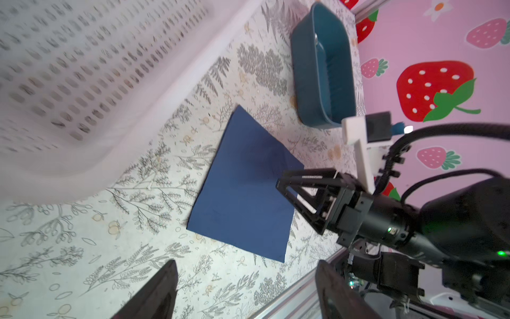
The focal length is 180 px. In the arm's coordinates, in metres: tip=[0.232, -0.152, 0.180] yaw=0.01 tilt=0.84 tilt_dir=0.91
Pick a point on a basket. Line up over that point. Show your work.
Basket: pixel (82, 82)
Spot straight below the gripper: (170, 228)
Offset right in the image ~ -0.098 m
Offset up in the image ~ 0.147 m
Image right, in the arm's axes = (cos(yaw), sin(yaw)) = (cos(0.01), sin(0.01)) = (1.000, 0.010)
Image up, in the arm's axes = (-sin(yaw), cos(yaw)) = (-0.010, 1.000)
Move = offset right * image right + offset up * image up = -0.098 * (1.000, 0.010) + 0.147 * (-0.010, 1.000) = (-0.099, 0.146) m
New position = tip + move = (0.232, -0.152) + (-0.099, 0.146) = (0.133, -0.006) m
Distance to move = sqrt((-0.099)**2 + 0.146**2) = 0.176 m
Lined up to begin with (within 0.02 m)? 0.176 >= 0.02, so no
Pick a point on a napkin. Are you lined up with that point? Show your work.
Napkin: pixel (242, 187)
Spot straight below the gripper: (170, 228)
Offset right in the image ~ 0.111 m
Offset up in the image ~ 0.051 m
Image right, in the arm's axes = (cos(yaw), sin(yaw)) = (cos(0.01), sin(0.01)) = (1.000, 0.010)
Image up, in the arm's axes = (-sin(yaw), cos(yaw)) = (-0.010, 1.000)
Move = offset right * image right + offset up * image up = 0.111 * (1.000, 0.010) + 0.051 * (-0.010, 1.000) = (0.110, 0.052) m
New position = tip + move = (0.232, -0.152) + (0.110, 0.052) = (0.342, -0.100) m
Distance to move = sqrt(0.110**2 + 0.052**2) = 0.122 m
Lined up (within 0.02 m)? 0.122 >= 0.02, so no
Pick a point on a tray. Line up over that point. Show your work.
Tray: pixel (303, 82)
Spot straight below the gripper: (170, 228)
Offset right in the image ~ 0.250 m
Offset up in the image ~ 0.266 m
Image right, in the arm's axes = (cos(yaw), sin(yaw)) = (cos(0.01), sin(0.01)) = (1.000, 0.010)
Image up, in the arm's axes = (-sin(yaw), cos(yaw)) = (-0.010, 1.000)
Move = offset right * image right + offset up * image up = 0.250 * (1.000, 0.010) + 0.266 * (-0.010, 1.000) = (0.247, 0.269) m
New position = tip + move = (0.232, -0.152) + (0.247, 0.269) = (0.479, 0.117) m
Distance to move = sqrt(0.247**2 + 0.269**2) = 0.365 m
Lined up to begin with (within 0.02 m)? 0.365 >= 0.02, so no
